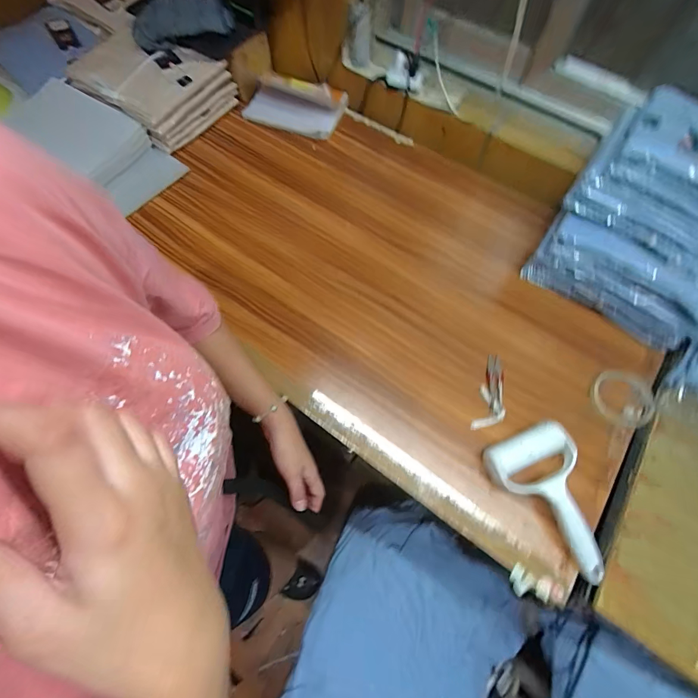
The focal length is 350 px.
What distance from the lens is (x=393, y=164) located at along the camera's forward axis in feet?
2.460

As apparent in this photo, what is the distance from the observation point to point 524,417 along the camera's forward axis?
21.62 inches

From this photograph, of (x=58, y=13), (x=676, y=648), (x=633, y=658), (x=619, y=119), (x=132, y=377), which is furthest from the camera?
(x=58, y=13)

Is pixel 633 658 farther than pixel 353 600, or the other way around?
pixel 353 600

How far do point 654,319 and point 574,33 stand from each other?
0.538m

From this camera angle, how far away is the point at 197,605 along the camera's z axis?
0.514 feet

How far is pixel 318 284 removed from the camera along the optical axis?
2.082 feet

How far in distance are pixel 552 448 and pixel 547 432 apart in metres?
0.022

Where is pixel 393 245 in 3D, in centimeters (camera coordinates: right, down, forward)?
(8.6, -19.7, 67.2)

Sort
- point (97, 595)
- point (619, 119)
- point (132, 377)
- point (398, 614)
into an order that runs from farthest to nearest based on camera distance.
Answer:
point (398, 614) > point (619, 119) > point (132, 377) > point (97, 595)

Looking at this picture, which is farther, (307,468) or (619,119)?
(619,119)

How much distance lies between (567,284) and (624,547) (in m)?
0.390

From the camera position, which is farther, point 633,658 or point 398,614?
point 398,614

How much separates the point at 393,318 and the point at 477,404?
193 millimetres

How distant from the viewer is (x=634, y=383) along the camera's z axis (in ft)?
1.804

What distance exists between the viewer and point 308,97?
2.536 feet

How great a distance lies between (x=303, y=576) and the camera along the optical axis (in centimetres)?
115.5

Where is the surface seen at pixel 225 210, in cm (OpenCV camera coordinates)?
(-24.4, -27.3, 69.6)

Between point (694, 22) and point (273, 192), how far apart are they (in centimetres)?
85.8

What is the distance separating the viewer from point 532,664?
2.359ft

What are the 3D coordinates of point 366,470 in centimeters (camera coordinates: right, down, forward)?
(6.4, 44.1, 128.3)

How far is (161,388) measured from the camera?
23.0 centimetres

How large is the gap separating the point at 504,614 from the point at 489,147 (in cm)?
95.4
